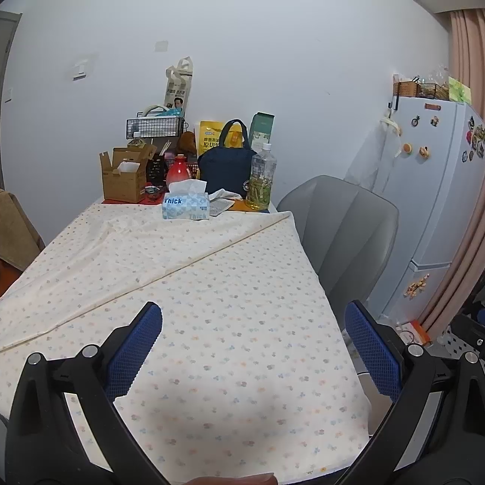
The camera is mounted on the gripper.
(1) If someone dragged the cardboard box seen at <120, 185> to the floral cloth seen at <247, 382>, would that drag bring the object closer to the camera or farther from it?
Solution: Closer.
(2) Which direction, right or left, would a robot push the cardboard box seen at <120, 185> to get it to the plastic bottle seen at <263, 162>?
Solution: Right.
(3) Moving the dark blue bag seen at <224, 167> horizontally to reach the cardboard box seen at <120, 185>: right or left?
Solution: Left.
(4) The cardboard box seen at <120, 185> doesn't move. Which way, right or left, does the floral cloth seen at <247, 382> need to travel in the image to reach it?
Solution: Left.
